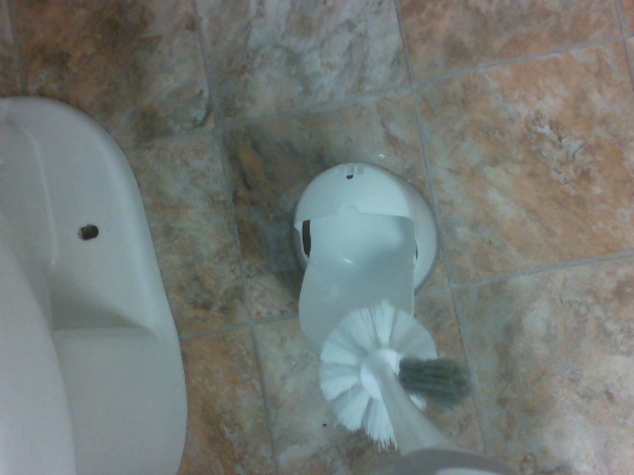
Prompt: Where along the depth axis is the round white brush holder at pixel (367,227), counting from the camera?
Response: 54.8 centimetres

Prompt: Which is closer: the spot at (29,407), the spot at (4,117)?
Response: The spot at (29,407)

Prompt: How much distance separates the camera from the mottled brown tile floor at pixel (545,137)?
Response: 68.5 centimetres

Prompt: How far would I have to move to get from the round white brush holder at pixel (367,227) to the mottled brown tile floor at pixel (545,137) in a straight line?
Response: 23.6 centimetres

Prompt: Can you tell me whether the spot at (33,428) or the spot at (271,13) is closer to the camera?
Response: The spot at (33,428)

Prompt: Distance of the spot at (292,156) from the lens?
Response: 71.8 centimetres

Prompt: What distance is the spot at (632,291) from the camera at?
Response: 66.7 centimetres

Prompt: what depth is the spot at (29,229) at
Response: 70.9 centimetres

